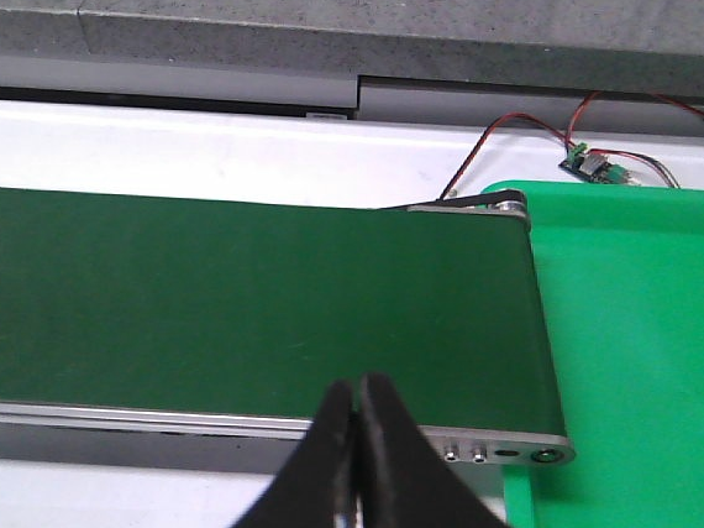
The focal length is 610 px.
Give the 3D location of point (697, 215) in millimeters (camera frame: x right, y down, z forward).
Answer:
(262, -37, 465)

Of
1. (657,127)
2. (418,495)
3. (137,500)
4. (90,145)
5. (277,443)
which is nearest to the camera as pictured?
(418,495)

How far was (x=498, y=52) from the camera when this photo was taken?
0.486 m

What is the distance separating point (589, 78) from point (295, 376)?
14.09 inches

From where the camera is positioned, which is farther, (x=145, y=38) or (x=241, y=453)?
(x=145, y=38)

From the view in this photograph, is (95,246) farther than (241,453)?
Yes

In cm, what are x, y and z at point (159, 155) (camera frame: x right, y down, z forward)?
(-16.2, -9.2, 51.5)

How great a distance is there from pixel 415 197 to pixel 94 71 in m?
0.304

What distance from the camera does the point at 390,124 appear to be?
0.557 m

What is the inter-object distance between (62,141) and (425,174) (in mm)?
310

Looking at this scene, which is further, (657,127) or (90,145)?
(657,127)

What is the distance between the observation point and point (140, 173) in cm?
50.0

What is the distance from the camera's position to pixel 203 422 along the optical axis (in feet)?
0.977

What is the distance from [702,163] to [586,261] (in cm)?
17.7

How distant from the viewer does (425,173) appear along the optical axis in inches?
20.29

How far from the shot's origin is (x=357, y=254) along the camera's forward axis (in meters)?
0.366

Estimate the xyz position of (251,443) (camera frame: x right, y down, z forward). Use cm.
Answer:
(-5.2, 9.2, 31.3)

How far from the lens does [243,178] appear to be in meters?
0.501

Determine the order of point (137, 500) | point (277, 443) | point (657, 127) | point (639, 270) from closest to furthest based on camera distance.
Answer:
point (277, 443) → point (137, 500) → point (639, 270) → point (657, 127)

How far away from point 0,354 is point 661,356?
0.392 m

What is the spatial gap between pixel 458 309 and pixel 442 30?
258 millimetres

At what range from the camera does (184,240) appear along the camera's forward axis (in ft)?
1.208

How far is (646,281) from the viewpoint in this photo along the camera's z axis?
443 millimetres
